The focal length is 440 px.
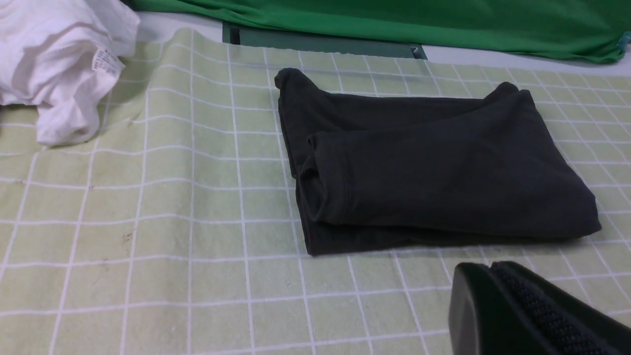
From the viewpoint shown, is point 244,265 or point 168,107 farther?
point 168,107

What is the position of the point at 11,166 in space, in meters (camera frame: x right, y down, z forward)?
(-0.271, -0.014, 0.395)

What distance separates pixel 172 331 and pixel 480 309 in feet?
0.981

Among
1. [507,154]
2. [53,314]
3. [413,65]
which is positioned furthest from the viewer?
[413,65]

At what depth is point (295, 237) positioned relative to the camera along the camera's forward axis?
41.9 cm

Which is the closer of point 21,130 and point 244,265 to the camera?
point 244,265

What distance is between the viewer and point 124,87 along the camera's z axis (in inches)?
19.59

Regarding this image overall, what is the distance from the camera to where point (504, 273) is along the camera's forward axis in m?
0.106

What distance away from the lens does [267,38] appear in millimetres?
609

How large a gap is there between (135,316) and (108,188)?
0.427 feet

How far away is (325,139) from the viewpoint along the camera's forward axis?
0.430m

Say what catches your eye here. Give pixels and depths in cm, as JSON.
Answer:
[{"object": "folded shirt", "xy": [434, 168], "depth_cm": 43.4}, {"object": "tablecloth", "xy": [147, 222], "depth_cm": 38.6}]

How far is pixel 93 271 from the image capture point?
0.356 m

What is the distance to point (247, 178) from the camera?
1.480ft

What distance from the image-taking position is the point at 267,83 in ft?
1.807

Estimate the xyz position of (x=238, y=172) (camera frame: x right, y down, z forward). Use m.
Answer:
(-0.081, -0.011, 0.455)

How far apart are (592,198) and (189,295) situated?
16.63 inches

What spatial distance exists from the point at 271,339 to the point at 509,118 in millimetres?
370
